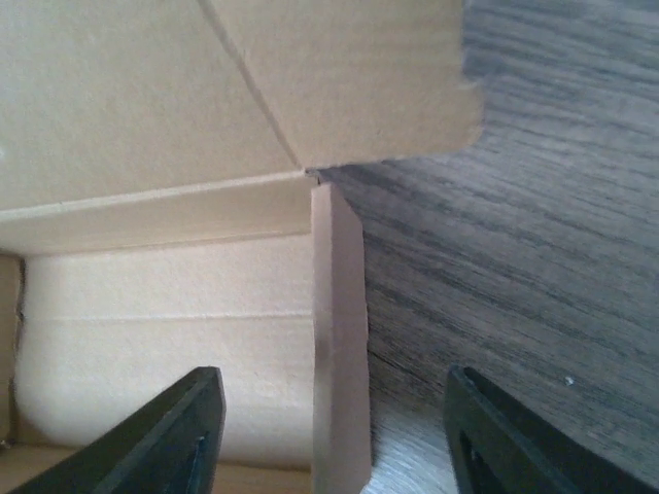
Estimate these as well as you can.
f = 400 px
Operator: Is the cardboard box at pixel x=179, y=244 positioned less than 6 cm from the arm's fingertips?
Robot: No.
